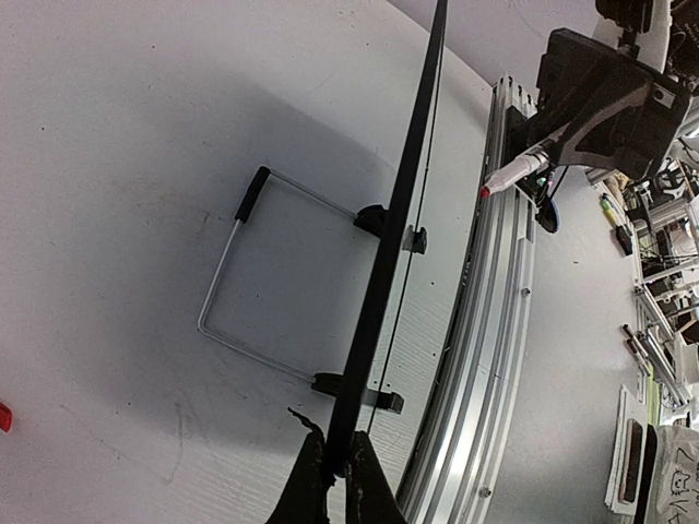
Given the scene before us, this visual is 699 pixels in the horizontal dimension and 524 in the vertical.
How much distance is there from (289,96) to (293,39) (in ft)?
0.35

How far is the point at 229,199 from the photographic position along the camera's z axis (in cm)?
29.7

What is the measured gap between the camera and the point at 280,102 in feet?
1.19

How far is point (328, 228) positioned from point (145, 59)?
0.833 feet

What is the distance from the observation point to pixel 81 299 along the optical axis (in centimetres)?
21.6

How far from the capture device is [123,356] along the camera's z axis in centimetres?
21.8

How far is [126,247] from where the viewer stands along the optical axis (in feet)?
0.80

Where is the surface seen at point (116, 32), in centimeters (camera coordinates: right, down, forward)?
(-23.7, -23.6, 29.5)

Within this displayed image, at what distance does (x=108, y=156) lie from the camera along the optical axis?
0.26m

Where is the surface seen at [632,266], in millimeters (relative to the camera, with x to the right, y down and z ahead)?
(713, 28, 712)

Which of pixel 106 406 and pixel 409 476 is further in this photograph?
pixel 409 476

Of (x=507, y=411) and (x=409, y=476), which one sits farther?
(x=507, y=411)

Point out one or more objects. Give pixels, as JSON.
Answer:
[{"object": "wire stand", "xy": [235, 273]}]

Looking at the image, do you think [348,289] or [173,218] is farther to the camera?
[348,289]

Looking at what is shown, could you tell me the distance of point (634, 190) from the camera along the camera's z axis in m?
1.33

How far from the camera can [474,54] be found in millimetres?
628

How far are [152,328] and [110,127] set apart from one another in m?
0.18

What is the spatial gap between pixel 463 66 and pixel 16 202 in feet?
2.29
